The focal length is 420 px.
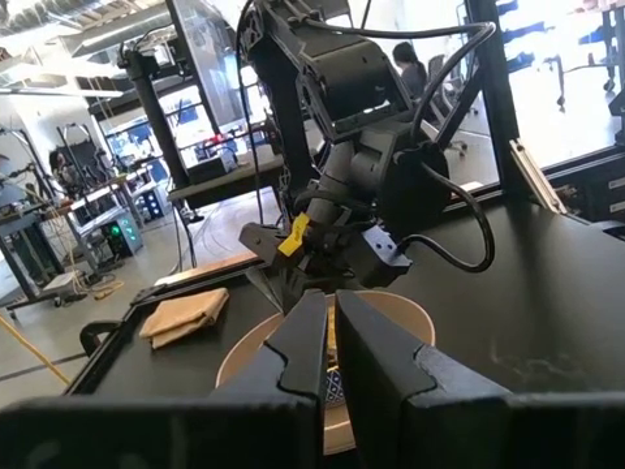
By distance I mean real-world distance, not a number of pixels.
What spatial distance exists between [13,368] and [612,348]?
3.580m

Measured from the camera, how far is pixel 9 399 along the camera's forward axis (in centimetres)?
245.8

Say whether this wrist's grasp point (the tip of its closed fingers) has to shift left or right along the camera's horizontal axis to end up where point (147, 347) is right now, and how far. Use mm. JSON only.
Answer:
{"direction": "left", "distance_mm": 263}

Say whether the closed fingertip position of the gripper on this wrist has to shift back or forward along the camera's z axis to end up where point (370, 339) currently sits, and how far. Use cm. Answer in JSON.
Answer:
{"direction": "back", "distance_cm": 3.2}

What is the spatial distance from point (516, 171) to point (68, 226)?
4703mm

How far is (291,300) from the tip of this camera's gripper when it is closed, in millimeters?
344

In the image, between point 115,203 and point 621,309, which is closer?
point 621,309

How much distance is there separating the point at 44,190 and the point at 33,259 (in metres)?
0.747

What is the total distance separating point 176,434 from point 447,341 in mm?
444

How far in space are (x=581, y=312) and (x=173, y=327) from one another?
524 millimetres

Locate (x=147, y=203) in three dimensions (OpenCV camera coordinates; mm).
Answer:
(-2192, -405, 5489)

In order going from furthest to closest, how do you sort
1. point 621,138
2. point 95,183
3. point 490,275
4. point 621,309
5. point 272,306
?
point 95,183 → point 621,138 → point 272,306 → point 490,275 → point 621,309

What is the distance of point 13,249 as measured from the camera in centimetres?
413.9

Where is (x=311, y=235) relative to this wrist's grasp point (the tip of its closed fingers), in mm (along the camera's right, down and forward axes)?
(-6, -19, 292)

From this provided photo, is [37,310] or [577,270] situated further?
[37,310]

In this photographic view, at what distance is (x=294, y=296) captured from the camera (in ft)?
1.455

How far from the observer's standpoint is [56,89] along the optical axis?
15.911 ft

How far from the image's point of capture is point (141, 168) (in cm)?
533.5

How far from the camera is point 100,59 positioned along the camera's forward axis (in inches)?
198.99

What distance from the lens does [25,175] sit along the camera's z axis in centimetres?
426.4

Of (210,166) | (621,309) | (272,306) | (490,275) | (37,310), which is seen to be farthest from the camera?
(37,310)

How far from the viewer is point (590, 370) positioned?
35.1 cm

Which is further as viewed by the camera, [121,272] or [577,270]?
[121,272]

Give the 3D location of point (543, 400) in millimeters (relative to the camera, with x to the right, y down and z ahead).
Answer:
(19, 14, 36)

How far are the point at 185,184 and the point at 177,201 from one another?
0.056m

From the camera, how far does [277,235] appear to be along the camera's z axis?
14.88 inches

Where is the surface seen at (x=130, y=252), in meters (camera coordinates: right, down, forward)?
(-2.131, 0.206, 4.823)
